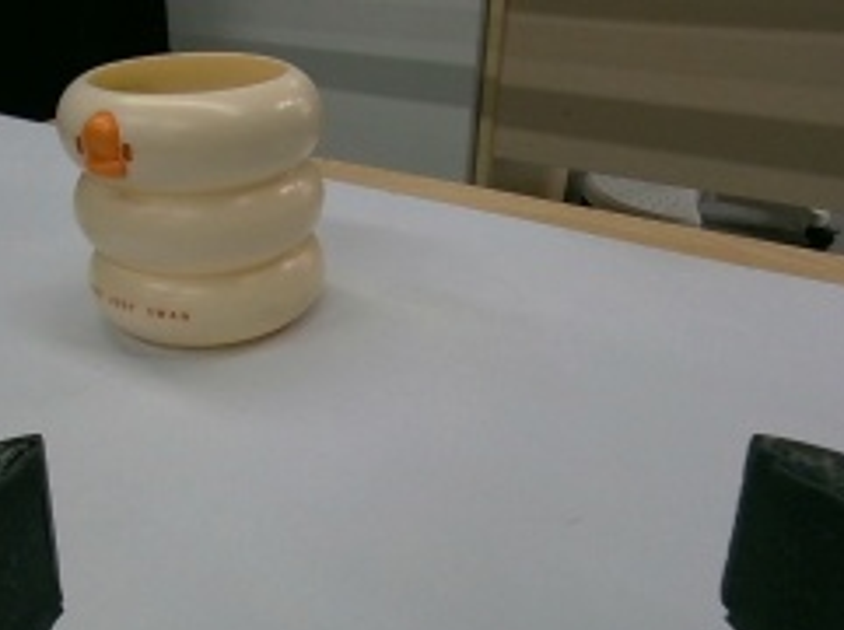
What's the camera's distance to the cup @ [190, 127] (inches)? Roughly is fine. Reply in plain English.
Relative to the camera, the cup @ [190, 127] sits at a depth of 10 inches.

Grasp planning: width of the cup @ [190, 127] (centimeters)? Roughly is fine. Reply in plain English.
The cup @ [190, 127] is approximately 10 centimeters in width.

